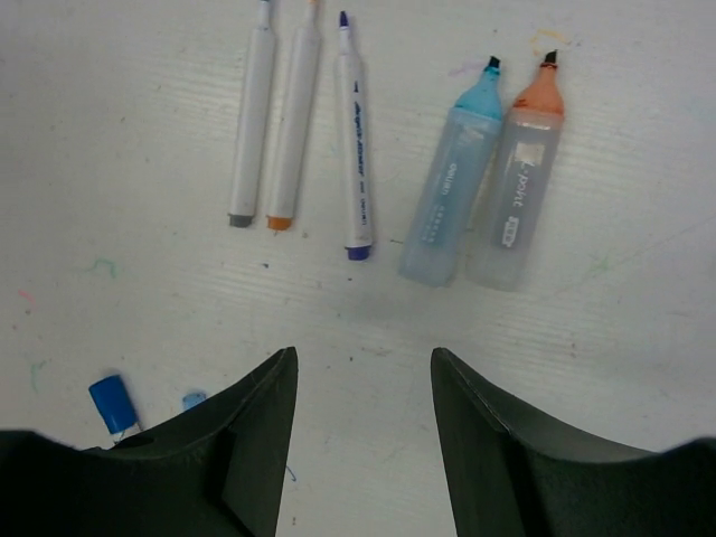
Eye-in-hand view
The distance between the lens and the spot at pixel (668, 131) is 19 centimetres.
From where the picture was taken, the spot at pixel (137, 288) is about 25 centimetres away.
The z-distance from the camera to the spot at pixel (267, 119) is 21 centimetres.
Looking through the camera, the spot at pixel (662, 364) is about 20 centimetres away.
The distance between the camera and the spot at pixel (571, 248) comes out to 20 centimetres.
